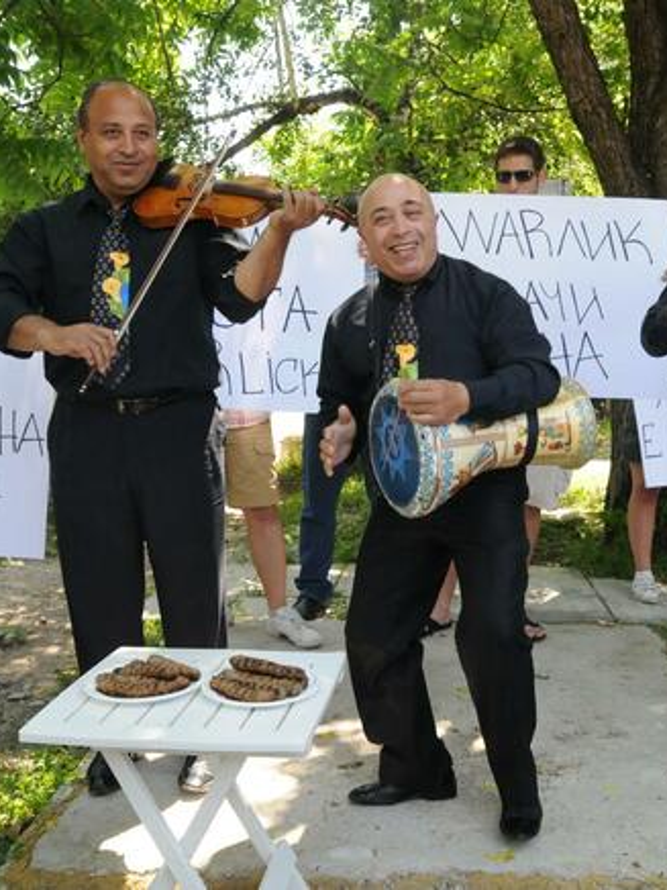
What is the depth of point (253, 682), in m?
2.418
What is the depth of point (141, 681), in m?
2.408
